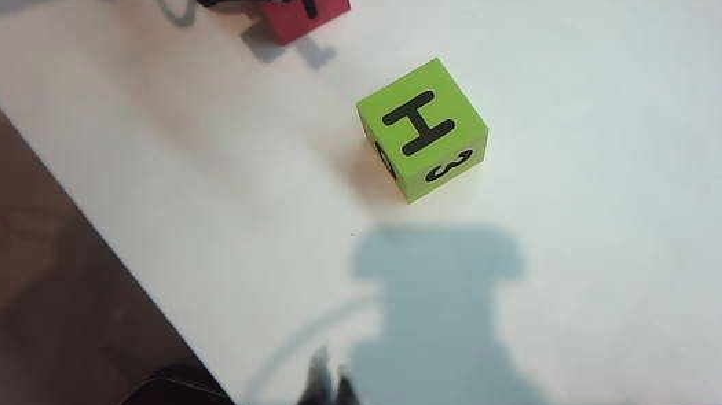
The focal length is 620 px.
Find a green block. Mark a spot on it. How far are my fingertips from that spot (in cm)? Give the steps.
Where the fingertips would meet: at (333, 390), depth ≈ 9.6 cm
Green block: at (421, 122), depth ≈ 32.3 cm
Forward = object depth - fingertip depth = 32.3 - 9.6 = 22.7 cm
Right of the fingertips ≈ 2.4 cm
Down from the fingertips ≈ -5.0 cm
Total distance = √(forward² + right² + down²) = √(22.7² + 2.4² + (-5.0)²) = 23.4 cm
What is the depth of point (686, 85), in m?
0.369
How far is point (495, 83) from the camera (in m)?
0.381
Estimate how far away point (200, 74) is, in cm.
40.1
